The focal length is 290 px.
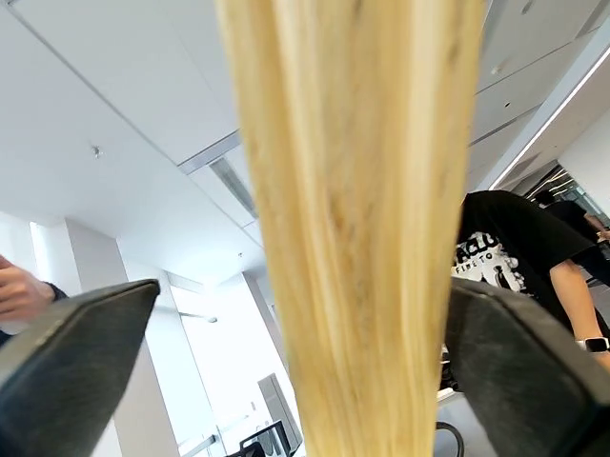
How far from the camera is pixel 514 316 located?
6.2 centimetres

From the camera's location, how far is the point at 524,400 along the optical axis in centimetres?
5.8

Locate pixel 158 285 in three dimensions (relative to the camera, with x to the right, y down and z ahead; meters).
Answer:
(-0.049, 0.012, 0.100)

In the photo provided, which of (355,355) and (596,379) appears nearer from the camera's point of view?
(596,379)

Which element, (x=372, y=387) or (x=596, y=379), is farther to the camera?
(x=372, y=387)

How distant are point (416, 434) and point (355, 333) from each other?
39mm

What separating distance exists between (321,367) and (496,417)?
0.140 ft

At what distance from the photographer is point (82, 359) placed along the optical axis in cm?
6.3

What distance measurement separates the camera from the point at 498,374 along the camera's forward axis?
64 mm

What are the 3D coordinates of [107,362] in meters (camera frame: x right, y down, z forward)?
(-0.047, 0.027, 0.070)

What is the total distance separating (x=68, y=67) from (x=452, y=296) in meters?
1.502

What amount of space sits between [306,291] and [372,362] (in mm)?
25

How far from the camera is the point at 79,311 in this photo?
2.52 inches

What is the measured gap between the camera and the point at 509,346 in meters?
0.061

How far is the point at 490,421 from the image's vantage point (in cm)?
7.0

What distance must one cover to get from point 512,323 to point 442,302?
1.4 cm

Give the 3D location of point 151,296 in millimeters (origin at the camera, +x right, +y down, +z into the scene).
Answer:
(-48, 14, 94)

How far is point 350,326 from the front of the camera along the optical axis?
7.3 cm

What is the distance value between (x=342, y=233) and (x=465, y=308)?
3.7 cm

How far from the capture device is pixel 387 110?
0.181 ft
